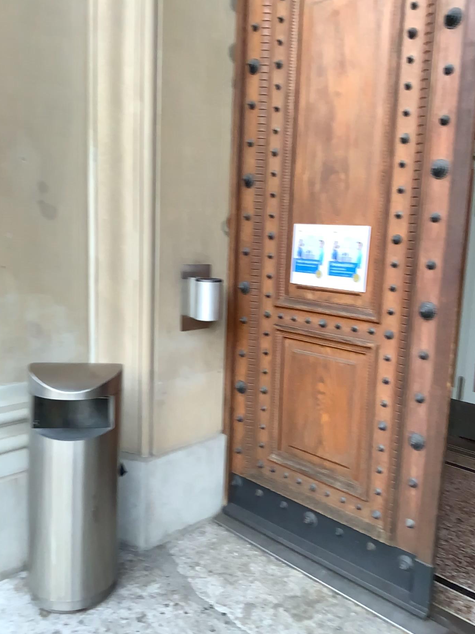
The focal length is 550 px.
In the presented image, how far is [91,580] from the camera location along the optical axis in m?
2.38

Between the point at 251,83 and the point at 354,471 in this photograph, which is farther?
the point at 251,83

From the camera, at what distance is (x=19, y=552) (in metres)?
2.61

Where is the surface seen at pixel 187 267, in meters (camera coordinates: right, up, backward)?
(-0.26, 0.26, -2.85)

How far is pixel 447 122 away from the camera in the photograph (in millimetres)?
2135

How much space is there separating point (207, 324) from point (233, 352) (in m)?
0.24

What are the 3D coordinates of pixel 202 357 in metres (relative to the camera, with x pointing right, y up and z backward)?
(-0.19, -0.22, -3.00)

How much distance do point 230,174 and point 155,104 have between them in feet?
1.70

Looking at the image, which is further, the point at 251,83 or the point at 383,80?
the point at 251,83

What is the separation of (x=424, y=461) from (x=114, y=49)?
2338 millimetres

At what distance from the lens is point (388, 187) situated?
240 cm

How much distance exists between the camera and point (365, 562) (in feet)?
8.58

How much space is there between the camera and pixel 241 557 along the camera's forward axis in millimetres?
2817

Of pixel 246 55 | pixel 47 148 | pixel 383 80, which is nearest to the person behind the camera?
pixel 383 80

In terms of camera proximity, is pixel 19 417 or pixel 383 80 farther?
pixel 19 417

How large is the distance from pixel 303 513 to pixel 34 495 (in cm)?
134

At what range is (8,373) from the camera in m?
2.62

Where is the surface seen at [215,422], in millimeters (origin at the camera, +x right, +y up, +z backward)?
(-126, -601, -3146)

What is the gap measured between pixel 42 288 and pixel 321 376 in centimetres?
144

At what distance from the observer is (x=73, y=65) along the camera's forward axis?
2623 mm

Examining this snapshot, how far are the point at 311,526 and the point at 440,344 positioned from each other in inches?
47.9

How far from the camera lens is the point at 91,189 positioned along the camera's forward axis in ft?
8.74

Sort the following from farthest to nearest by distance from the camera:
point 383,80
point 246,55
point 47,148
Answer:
1. point 246,55
2. point 47,148
3. point 383,80
